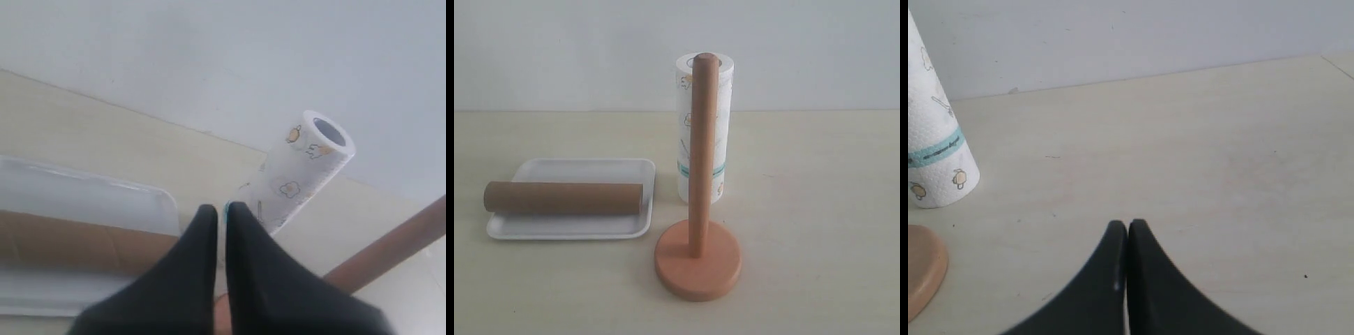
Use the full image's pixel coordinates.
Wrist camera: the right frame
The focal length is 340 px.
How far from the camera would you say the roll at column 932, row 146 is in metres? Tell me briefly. Approximately 0.384 m.
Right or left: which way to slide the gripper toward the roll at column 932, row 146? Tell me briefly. left
